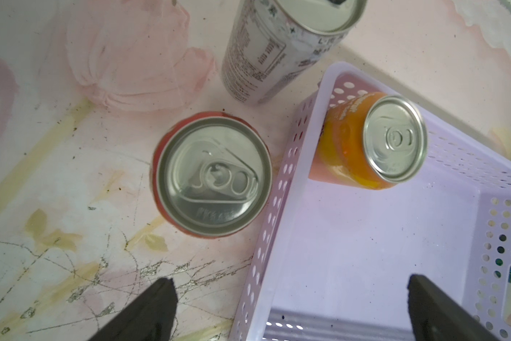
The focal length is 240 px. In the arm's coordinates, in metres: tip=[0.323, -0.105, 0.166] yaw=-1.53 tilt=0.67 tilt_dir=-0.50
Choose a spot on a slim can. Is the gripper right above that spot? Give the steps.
Slim can: at (210, 174)
Going straight down, the gripper lands at: (232, 224)
Offset right in the picture ≈ -0.029 m
Offset up in the picture ≈ 0.043 m
Picture right, in the arm's axes = (cos(yaw), sin(yaw)) = (cos(-1.53), sin(-1.53)) = (0.041, -0.999)
Picture up, in the arm's axes = (-sin(yaw), cos(yaw)) = (0.999, 0.041)
Move = offset right × picture right + offset up × picture up = -0.029 × (0.041, -0.999) + 0.043 × (0.999, 0.041) = (0.042, 0.031) m
New position = tip + move = (0.323, -0.105) + (0.042, 0.031) = (0.365, -0.074) m
Length of the move = √(0.042² + 0.031²) = 0.052 m
Lined up (within 0.02 m)? 0.052 ≥ 0.02, so no
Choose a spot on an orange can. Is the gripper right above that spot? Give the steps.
Orange can: at (371, 151)
Going straight down, the gripper lands at: (232, 224)
Offset right in the picture ≈ 0.067 m
Offset up in the picture ≈ 0.056 m
Picture right, in the arm's axes = (cos(yaw), sin(yaw)) = (cos(-1.53), sin(-1.53)) = (0.041, -0.999)
Picture up, in the arm's axes = (-sin(yaw), cos(yaw)) = (0.999, 0.041)
Move = offset right × picture right + offset up × picture up = 0.067 × (0.041, -0.999) + 0.056 × (0.999, 0.041) = (0.059, -0.065) m
New position = tip + move = (0.323, -0.105) + (0.059, -0.065) = (0.382, -0.170) m
Length of the move = √(0.059² + (-0.065)²) = 0.088 m
Lined up (within 0.02 m)? 0.088 ≥ 0.02, so no
